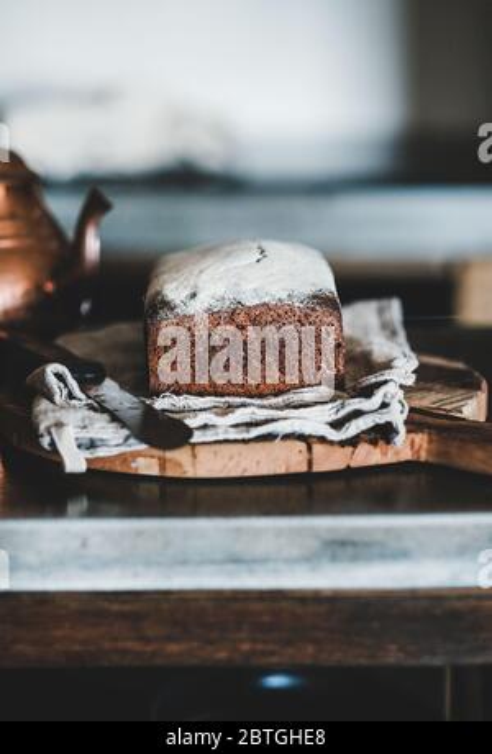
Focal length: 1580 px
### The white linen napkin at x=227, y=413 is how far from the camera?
89.2 centimeters

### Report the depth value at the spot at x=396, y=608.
81.4 centimeters

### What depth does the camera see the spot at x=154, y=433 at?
86.8 centimeters

